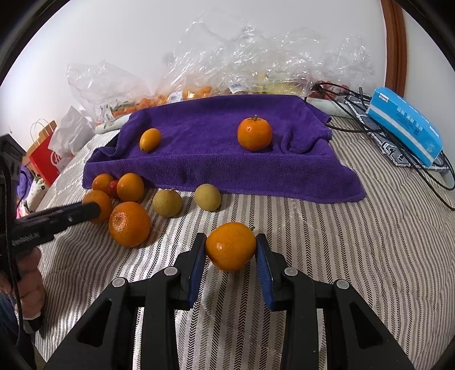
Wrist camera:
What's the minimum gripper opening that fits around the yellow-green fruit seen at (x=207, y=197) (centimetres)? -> 2.6 centimetres
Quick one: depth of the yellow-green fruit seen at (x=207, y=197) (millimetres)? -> 153 millimetres
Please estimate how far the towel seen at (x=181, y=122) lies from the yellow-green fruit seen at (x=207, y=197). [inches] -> 9.0 inches
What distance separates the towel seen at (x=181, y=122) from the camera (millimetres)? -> 314 millimetres
